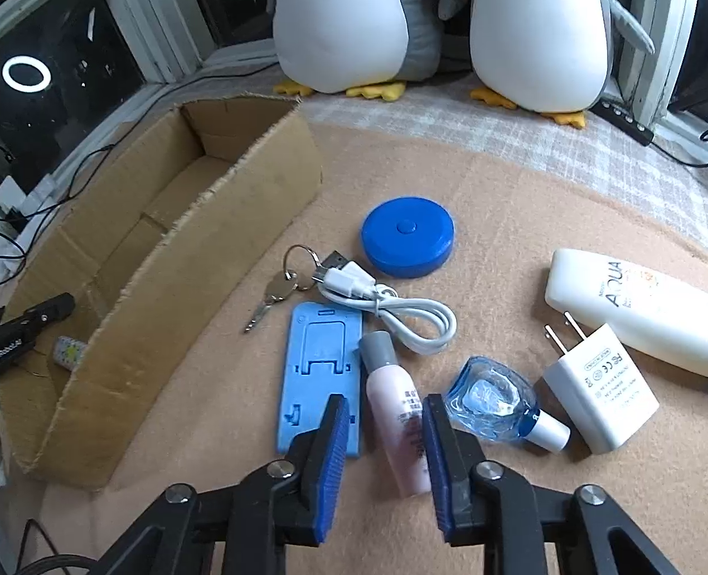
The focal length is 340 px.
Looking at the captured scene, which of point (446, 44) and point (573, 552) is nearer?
point (573, 552)

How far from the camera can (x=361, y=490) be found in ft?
0.421

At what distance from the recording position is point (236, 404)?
0.161 meters

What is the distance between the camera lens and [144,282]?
0.132 meters

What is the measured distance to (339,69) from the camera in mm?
273

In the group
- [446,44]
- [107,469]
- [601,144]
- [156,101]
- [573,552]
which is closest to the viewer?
[573,552]

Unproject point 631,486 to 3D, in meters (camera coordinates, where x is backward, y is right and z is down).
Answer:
(-0.097, 0.124, 0.088)

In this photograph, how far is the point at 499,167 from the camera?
0.688 feet

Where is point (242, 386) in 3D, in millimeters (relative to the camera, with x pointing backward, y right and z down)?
(-165, -58, 50)

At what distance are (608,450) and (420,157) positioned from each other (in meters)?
0.211

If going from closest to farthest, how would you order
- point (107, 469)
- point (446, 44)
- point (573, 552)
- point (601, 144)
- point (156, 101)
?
1. point (573, 552)
2. point (107, 469)
3. point (601, 144)
4. point (446, 44)
5. point (156, 101)

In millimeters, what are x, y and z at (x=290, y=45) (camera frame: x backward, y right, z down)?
(-275, -67, -239)

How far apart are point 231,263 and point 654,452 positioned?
24.0 cm

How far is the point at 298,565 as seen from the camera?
0.114m

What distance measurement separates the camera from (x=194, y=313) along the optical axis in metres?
0.172

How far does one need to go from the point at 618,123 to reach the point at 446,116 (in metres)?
0.167

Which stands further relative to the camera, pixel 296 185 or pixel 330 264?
pixel 296 185

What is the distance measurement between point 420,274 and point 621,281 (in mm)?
103

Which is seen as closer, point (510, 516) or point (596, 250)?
point (510, 516)

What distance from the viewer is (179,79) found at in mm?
509

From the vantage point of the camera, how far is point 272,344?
0.174m

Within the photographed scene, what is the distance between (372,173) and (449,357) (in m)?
0.138

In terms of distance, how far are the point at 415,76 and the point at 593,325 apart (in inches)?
10.54
